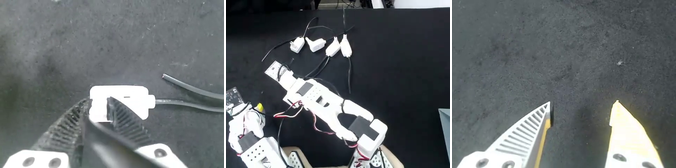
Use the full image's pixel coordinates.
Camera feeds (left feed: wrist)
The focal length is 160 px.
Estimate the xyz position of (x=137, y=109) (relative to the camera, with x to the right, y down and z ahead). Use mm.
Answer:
(25, 26, 144)

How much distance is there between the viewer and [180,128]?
0.16 m

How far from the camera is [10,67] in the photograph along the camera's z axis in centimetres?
14.8

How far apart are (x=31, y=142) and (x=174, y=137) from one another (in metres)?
0.14

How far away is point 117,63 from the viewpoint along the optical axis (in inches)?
5.97

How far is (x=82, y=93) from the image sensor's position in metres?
0.15

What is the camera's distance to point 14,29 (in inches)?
5.81

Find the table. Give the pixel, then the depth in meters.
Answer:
[52,42], 0.149 meters

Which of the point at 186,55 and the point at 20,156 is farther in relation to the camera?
the point at 186,55

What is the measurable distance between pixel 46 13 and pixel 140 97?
11.7 centimetres

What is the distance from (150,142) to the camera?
0.09 meters

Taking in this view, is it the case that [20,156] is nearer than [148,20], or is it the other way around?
[20,156]

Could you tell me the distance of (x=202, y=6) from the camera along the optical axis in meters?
0.15

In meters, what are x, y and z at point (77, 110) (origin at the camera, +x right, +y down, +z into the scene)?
(-0.023, 0.021, 0.113)

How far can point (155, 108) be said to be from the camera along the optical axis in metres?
0.15

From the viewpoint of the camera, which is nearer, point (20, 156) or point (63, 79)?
point (20, 156)

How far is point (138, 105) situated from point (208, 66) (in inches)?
3.09

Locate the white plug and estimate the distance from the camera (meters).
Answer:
[131, 99], 0.143 meters

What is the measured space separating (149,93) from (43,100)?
101 millimetres
